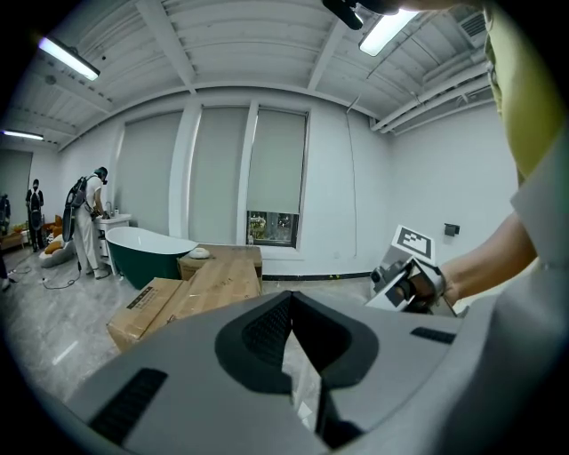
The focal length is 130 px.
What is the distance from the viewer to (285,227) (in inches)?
79.48

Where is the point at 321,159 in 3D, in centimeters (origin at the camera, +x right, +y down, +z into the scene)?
(47.2, -91.9, 169.4)

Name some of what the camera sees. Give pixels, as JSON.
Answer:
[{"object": "person", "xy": [90, 223]}, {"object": "dark green tub", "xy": [147, 253]}]

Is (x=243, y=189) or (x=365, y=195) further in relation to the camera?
(x=365, y=195)

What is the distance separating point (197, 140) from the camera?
5.008 ft

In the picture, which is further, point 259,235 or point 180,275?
point 259,235

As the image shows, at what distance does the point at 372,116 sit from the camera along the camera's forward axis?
1.548 meters

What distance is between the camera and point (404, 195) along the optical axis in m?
1.707

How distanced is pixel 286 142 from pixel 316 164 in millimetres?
527

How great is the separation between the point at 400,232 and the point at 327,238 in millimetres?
1772

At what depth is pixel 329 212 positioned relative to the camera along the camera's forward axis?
182.1 cm

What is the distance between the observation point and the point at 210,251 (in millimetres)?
1246

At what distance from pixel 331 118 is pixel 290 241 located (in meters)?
1.973

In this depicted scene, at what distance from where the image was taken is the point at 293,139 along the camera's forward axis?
1717 millimetres

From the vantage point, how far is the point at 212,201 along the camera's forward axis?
66.99 inches

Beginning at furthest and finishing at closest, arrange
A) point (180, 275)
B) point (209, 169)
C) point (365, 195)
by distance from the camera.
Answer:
point (365, 195) > point (209, 169) > point (180, 275)

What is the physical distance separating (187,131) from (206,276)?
1978mm

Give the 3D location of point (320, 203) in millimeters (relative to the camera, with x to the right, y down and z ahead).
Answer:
(459, -311, 1785)
